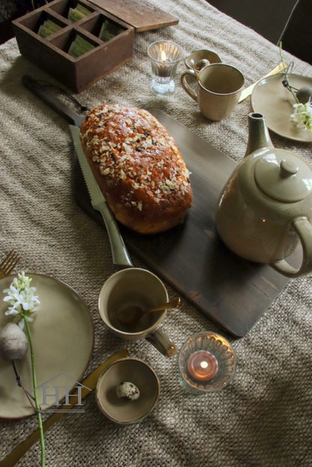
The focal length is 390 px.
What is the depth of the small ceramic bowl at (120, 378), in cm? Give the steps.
Edges: (127, 357), (127, 424)
True size ≈ 9.2 cm
Apparent size = 424 - 357 = 67 px
Distance from the camera = focal length × true size / apparent size = 390 × 9.2 / 67 = 53.6 cm
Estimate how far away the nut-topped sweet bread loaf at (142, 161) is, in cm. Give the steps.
Edges: (104, 104), (168, 230)
True size ≈ 26.0 cm
Apparent size = √((168 - 104)² + (230 - 104)²) = 141 px
Distance from the camera = focal length × true size / apparent size = 390 × 26.0 / 141 = 71.9 cm
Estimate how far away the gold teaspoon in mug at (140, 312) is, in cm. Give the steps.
Edges: (118, 316), (179, 305)
True size ≈ 9.6 cm
Apparent size = √((179 - 118)² + (316 - 305)²) = 62 px
Distance from the camera = focal length × true size / apparent size = 390 × 9.6 / 62 = 60.4 cm
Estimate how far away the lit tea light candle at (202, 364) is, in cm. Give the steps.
Edges: (201, 350), (201, 382)
True size ≈ 4.8 cm
Apparent size = 382 - 350 = 32 px
Distance from the camera = focal length × true size / apparent size = 390 × 4.8 / 32 = 58.5 cm
